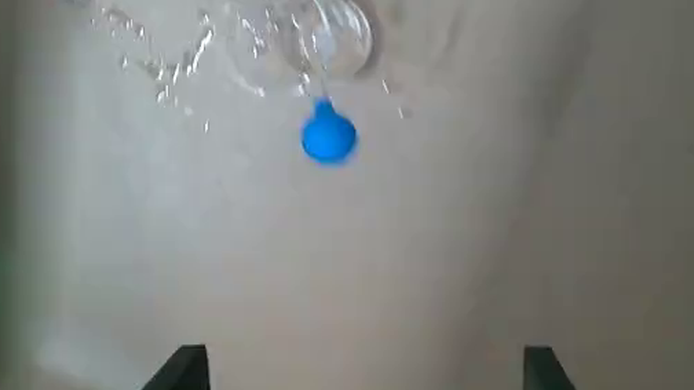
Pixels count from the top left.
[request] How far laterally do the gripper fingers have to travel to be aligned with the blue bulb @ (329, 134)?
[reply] left 3.4 cm
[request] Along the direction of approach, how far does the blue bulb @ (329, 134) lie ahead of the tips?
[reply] approx. 17.4 cm
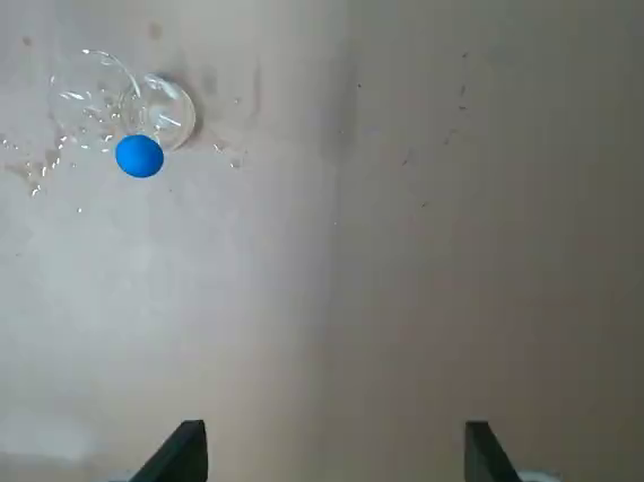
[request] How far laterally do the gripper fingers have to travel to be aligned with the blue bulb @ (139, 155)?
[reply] left 16.4 cm
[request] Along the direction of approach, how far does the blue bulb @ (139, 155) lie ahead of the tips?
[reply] approx. 19.4 cm
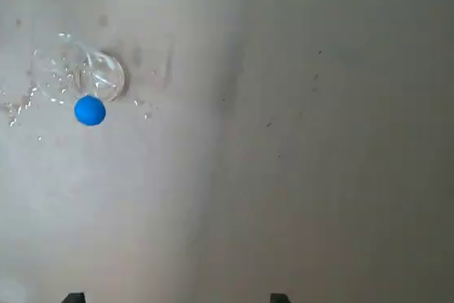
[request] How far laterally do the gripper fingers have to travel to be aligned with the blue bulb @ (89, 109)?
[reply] left 11.2 cm
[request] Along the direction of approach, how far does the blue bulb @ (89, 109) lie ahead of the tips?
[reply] approx. 20.5 cm
